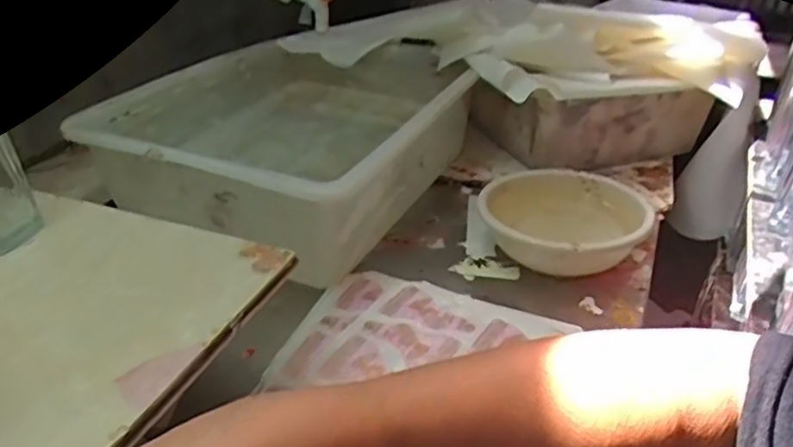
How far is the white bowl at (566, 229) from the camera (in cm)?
76.0
